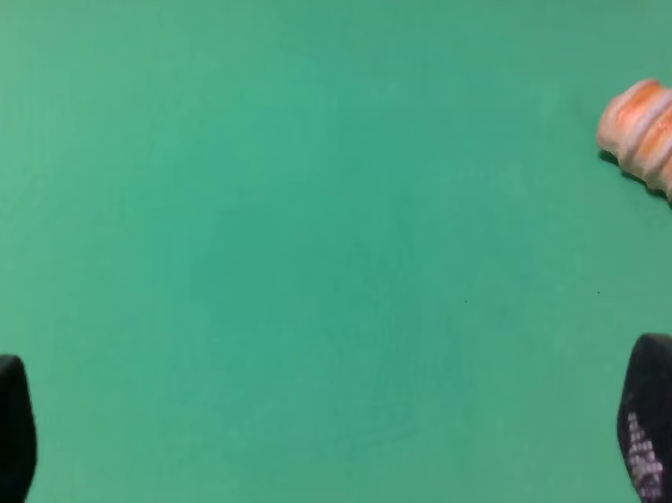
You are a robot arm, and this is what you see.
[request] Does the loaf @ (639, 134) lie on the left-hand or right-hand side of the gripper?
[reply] Right
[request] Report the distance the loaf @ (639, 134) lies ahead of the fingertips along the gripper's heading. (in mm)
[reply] About 285mm
